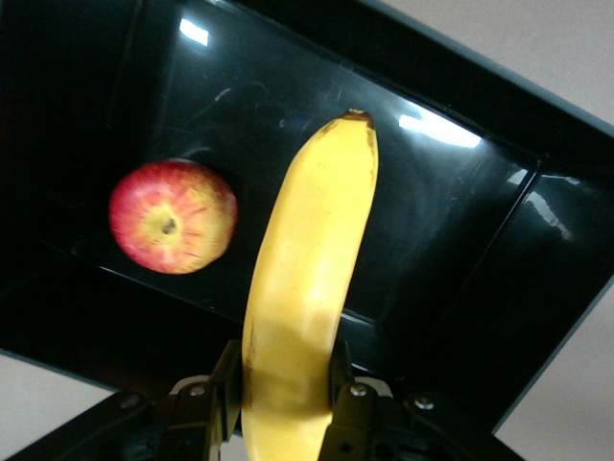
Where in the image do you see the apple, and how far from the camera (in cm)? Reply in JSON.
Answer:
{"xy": [173, 216], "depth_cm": 21.6}

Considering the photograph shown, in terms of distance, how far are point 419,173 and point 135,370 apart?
0.236 meters

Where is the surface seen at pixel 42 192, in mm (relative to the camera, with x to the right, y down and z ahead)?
(-171, -27, 235)

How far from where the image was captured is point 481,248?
0.958 feet

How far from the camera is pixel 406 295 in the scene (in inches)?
12.03

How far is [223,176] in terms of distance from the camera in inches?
10.75

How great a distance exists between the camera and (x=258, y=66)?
0.821ft

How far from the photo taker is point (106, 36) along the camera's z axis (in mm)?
229

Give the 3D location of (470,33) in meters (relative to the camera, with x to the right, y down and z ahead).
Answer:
(0.107, -0.134, 0.245)

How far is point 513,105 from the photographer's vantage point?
19.3 centimetres

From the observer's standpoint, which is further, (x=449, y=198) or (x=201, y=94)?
(x=449, y=198)

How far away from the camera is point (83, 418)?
0.334ft

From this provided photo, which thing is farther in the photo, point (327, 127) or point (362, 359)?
point (362, 359)

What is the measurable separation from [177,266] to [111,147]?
11.0cm

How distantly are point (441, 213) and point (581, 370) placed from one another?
20.6 cm

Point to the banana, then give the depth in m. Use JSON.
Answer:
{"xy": [306, 287], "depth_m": 0.135}

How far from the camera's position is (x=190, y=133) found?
0.263 metres

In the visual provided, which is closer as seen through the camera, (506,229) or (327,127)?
(327,127)

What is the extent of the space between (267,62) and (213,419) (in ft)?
0.730
